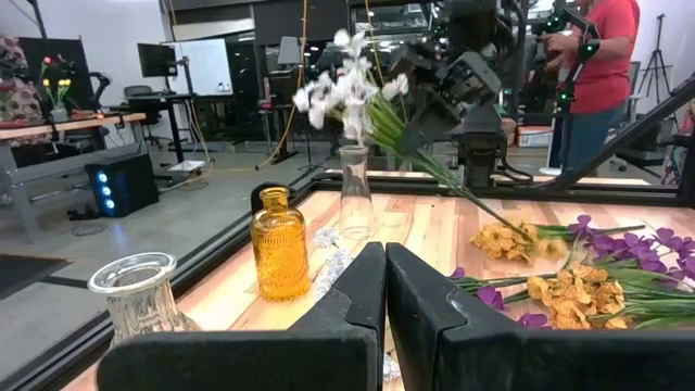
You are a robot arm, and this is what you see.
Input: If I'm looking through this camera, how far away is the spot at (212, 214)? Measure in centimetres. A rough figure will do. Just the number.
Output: 314
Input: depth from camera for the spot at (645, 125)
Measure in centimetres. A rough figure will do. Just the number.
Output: 61
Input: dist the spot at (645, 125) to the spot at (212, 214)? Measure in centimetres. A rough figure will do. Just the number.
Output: 309
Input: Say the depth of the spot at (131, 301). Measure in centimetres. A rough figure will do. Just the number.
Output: 22
